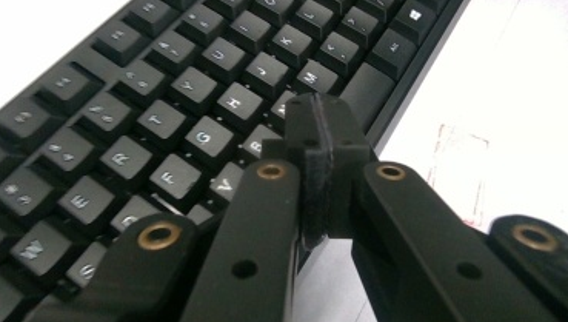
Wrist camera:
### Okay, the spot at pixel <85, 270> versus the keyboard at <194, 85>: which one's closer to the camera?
The spot at pixel <85, 270> is the nearer one.

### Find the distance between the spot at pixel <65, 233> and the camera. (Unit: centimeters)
The camera is 11.1 centimeters from the spot at pixel <65, 233>.

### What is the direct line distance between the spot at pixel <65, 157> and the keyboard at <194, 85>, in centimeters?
~5.3 centimeters

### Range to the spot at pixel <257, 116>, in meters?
0.132 meters.

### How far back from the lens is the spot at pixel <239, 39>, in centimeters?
14.4 centimeters.

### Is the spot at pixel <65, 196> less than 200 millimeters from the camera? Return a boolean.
true

